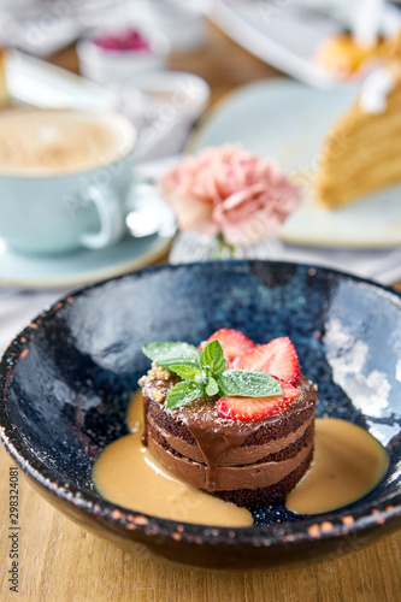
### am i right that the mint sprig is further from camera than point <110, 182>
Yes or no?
no

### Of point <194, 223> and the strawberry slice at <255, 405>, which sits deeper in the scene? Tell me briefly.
Point <194, 223> lies farther out.

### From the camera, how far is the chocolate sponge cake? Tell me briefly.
Around 431 millimeters.

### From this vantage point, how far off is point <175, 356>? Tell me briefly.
About 467 millimeters.

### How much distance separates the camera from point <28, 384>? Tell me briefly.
The camera is 461 millimeters from point <28, 384>.

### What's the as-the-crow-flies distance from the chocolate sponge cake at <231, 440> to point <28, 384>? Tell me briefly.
roughly 96 millimeters

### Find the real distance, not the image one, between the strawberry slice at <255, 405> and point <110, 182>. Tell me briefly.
Roughly 235 millimeters in a straight line.

